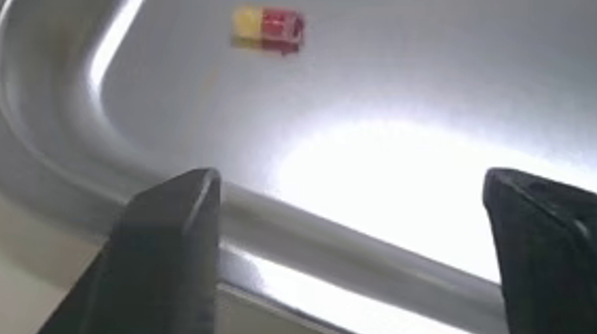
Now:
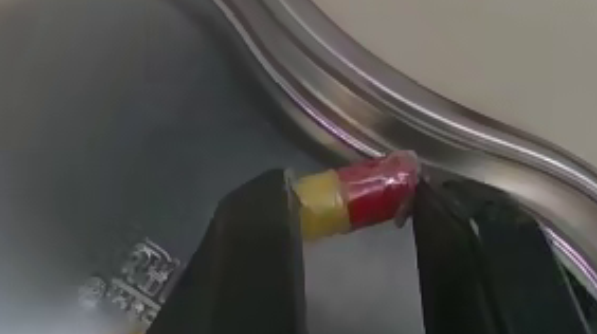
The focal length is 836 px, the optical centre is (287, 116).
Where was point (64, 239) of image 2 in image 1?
out of view
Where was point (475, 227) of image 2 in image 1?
on the gripper
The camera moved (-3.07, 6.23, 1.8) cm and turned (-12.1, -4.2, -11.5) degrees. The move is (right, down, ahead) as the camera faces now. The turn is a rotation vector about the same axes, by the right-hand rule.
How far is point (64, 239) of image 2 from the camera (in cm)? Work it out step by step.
Same point in image 1: out of view, so can't triangulate
Estimated depth: about 15.5 cm
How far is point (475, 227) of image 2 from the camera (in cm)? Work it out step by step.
Same point in image 1: it moves with the camera, so can't triangulate
Estimated depth: about 7.9 cm
